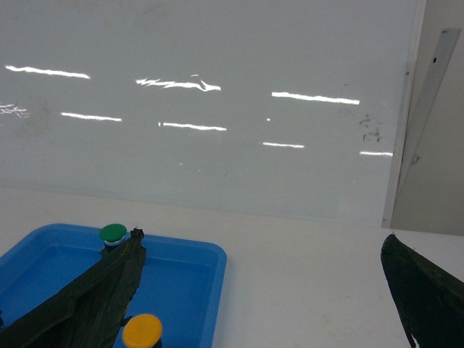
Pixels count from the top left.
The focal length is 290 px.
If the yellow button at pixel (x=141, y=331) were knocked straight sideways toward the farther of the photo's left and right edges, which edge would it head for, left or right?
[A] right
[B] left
A

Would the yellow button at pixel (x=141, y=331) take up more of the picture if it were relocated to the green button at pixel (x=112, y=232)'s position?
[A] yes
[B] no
B

